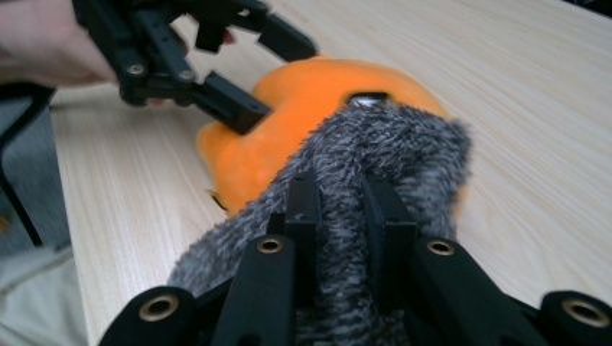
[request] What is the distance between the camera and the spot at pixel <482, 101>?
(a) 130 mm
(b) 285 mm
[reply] b
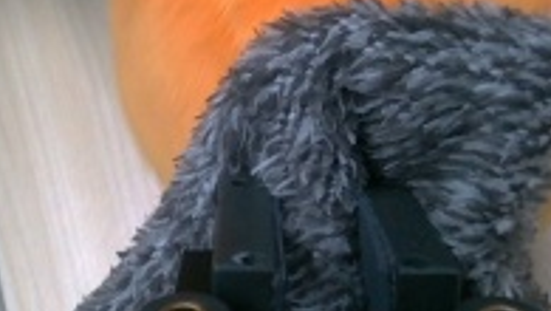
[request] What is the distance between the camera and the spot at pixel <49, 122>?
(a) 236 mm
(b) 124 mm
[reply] a
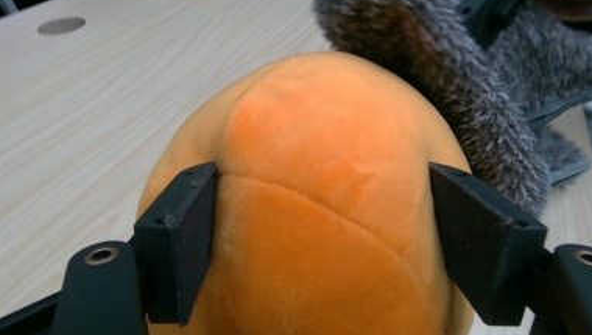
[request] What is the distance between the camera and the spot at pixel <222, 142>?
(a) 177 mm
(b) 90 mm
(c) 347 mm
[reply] b
